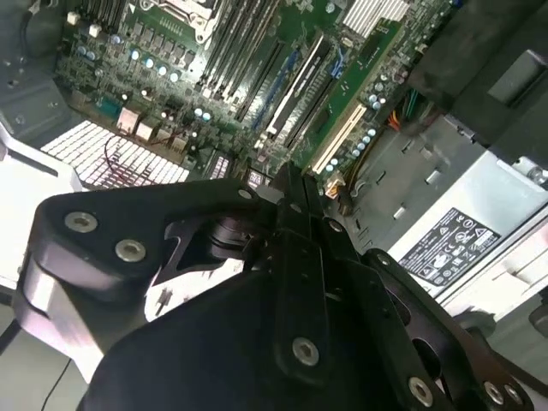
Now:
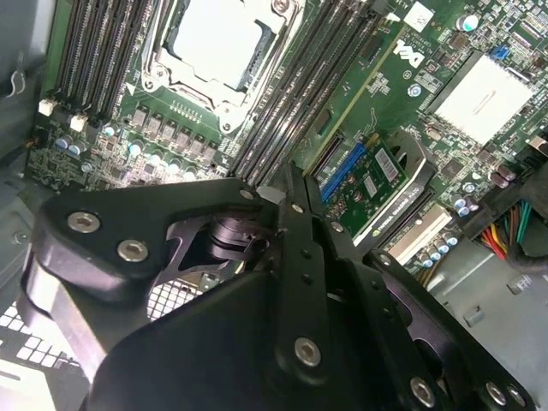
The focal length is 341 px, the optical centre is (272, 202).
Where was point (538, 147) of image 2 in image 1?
[421, 51]
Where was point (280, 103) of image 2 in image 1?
[237, 19]
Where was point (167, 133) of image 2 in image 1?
[158, 41]
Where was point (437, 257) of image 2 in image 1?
[362, 147]
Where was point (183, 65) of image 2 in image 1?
out of view
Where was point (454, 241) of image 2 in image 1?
[373, 132]
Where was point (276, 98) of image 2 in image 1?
[234, 14]
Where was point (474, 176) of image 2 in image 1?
[382, 78]
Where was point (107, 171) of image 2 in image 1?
[114, 76]
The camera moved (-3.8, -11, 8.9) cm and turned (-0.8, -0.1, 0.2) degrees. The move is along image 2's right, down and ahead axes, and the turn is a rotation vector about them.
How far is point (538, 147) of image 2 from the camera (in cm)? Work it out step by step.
Same point in image 1: (421, 51)
Lens distortion: small
Without the rotation = (421, 51) rotated by (0.8, 0.1, -0.2) degrees = (422, 45)
Parallax in x = 422 - 538 = -116 px
Pixels from centre = 422 - 272 = 150 px
Depth = (focal length · move right - pixels from centre · move ahead) / parallax = (341 · (-3.8) - 150 · 8.9) / (-116) = (-1295.8 - 1335) / (-116) = -2630.8 / (-116) = 22.7 cm
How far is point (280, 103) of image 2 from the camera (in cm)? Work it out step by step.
Same point in image 1: (237, 19)
Lens distortion: small
Without the rotation = (237, 19) rotated by (0.8, 0.1, -0.2) degrees = (237, 13)
Parallax in y = 13 - 103 = -90 px
Pixels from centre = 13 - 202 = -189 px
Depth = (focal length · move down - pixels from centre · move ahead) / parallax = (341 · (-11) - (-189) · 8.9) / (-90) = (-3751 - (-1682.1)) / (-90) = -2068.9 / (-90) = 23.0 cm
